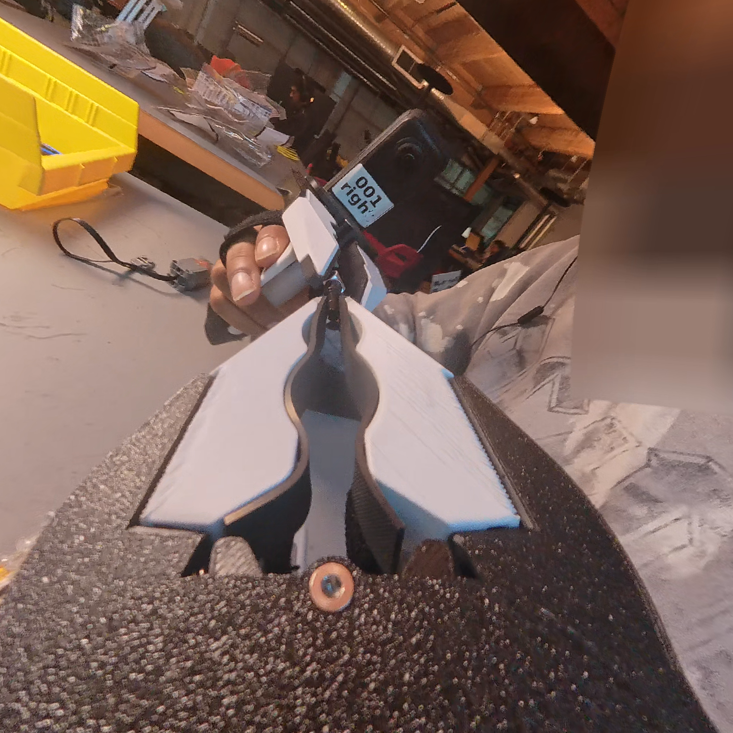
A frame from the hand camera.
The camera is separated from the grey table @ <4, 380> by 20.0 centimetres.
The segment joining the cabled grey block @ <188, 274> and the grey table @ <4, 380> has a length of 19.6 centimetres.
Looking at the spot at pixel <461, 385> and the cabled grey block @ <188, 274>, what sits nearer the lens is the spot at pixel <461, 385>.
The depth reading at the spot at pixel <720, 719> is 18.2 centimetres.
